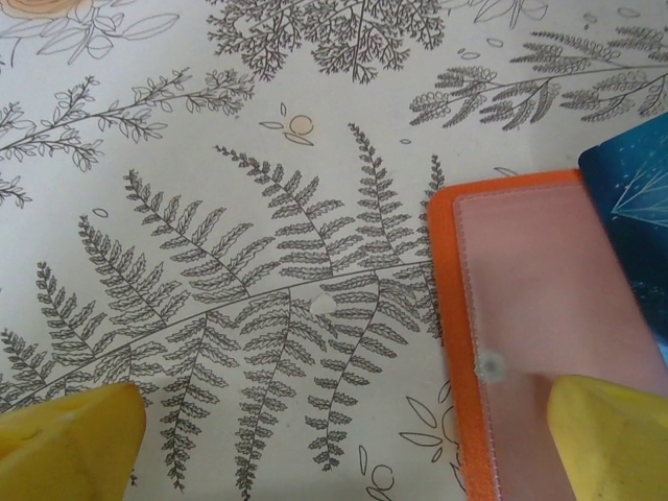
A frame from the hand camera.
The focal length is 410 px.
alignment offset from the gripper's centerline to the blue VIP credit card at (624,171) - 3.1 in right, then 1.7 in up
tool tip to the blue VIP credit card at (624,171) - 3.9 in
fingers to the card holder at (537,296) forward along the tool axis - 1.0 in
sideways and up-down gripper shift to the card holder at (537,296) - 2.1 in right, then 0.5 in up
